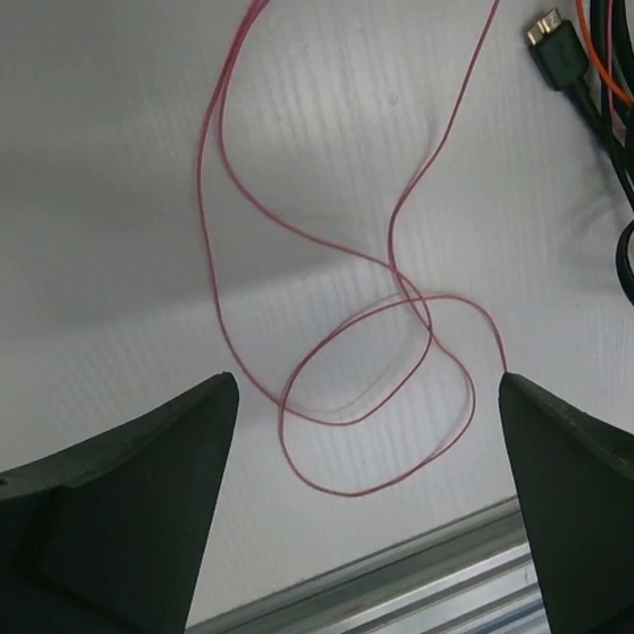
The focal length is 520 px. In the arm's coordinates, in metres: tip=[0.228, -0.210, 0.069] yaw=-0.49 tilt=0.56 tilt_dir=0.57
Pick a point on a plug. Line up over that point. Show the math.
Plug: pixel (556, 50)
Going straight down, the gripper lands at: (322, 310)
Error right in the picture ≈ 0.086 m
Error up in the picture ≈ 0.091 m
Picture right, in the arm's axes = (cos(yaw), sin(yaw)) = (cos(-0.49), sin(-0.49)) = (0.882, -0.471)
Picture up, in the arm's axes = (-sin(yaw), cos(yaw)) = (0.471, 0.882)
Move = error right × picture right + error up × picture up = 0.086 × (0.882, -0.471) + 0.091 × (0.471, 0.882) = (0.119, 0.040) m
Target = tip + move = (0.228, -0.210) + (0.119, 0.040) = (0.347, -0.170) m
Length of the move = √(0.119² + 0.040²) = 0.126 m
Lined up already (within 0.02 m)? 0.126 ≥ 0.02, so no
